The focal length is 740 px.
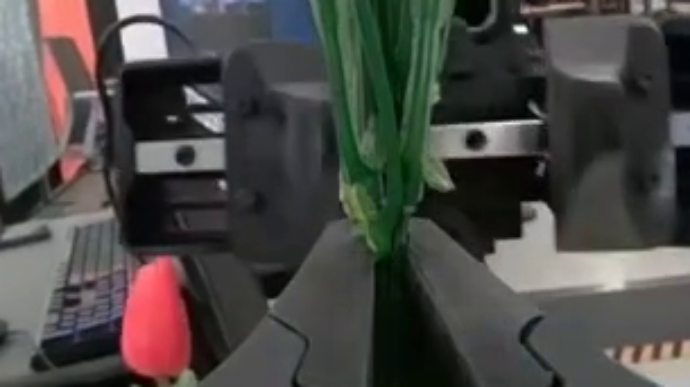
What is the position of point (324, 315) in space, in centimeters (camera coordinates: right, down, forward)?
(-0.2, 1.2, 7.5)

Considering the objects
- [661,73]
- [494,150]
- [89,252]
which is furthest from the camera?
[89,252]

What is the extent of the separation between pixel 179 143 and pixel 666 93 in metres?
0.132

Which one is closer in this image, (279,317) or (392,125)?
(279,317)

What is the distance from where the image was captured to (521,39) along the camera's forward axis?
0.227 metres

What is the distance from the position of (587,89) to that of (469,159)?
0.040m

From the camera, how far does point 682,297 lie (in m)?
2.765

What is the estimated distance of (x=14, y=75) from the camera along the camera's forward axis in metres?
3.952

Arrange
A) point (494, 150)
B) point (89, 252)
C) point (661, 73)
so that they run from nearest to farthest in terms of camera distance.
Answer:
point (661, 73)
point (494, 150)
point (89, 252)

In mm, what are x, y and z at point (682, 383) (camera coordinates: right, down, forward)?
(989, 555, 2242)

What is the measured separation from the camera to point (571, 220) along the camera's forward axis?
0.630ft

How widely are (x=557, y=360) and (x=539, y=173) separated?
0.490ft

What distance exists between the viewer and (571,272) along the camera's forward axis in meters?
3.075

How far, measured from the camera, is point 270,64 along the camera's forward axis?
0.194 metres

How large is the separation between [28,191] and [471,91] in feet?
13.786

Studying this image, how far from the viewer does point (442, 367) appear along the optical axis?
0.253 feet

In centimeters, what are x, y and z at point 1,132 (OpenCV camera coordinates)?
(-186.4, -32.9, 385.6)

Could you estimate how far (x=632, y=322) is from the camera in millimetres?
2620

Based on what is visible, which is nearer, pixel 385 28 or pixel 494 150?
pixel 385 28

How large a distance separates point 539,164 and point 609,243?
0.031 m

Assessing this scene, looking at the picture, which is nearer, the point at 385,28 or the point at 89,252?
the point at 385,28

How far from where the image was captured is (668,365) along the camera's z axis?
2.341 meters
